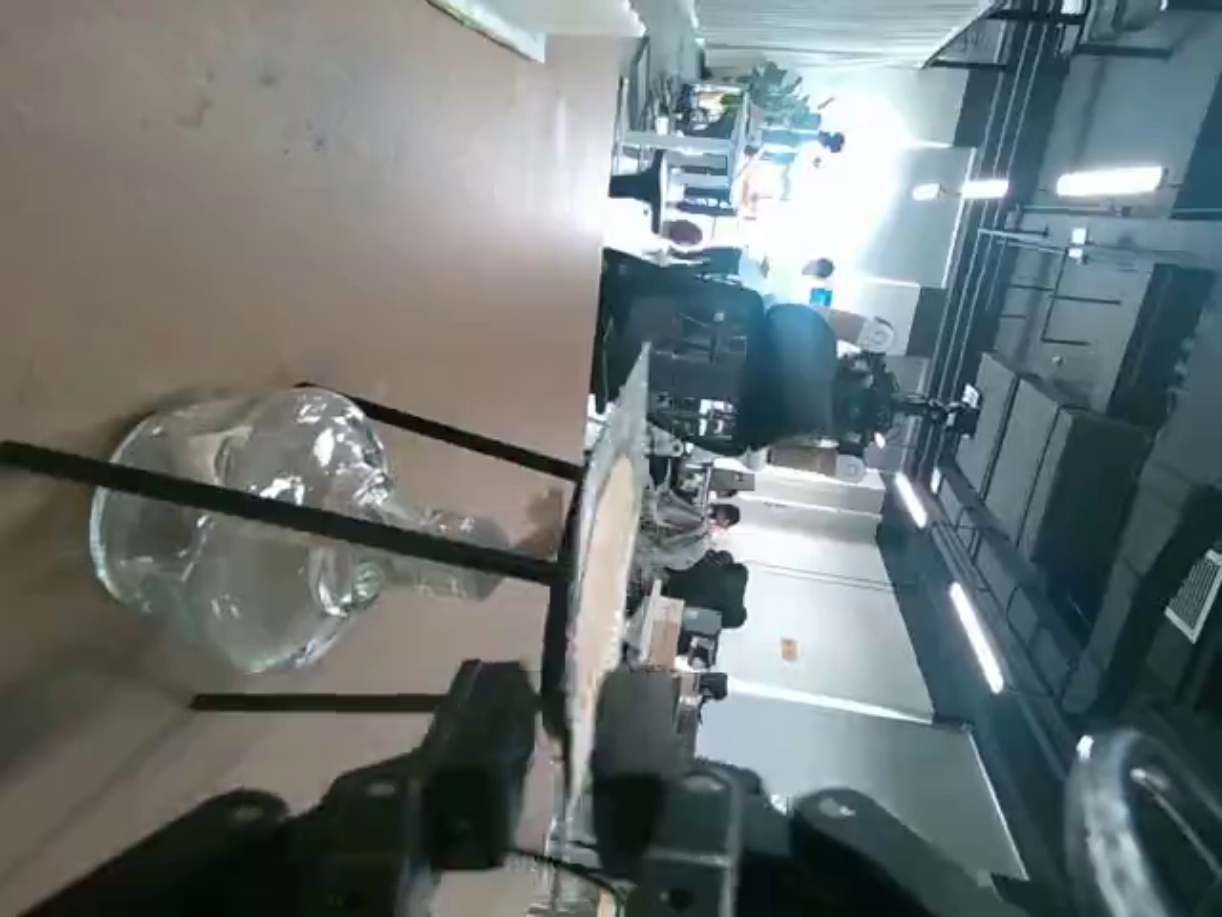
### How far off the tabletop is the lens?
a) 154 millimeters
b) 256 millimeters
a) 154 millimeters

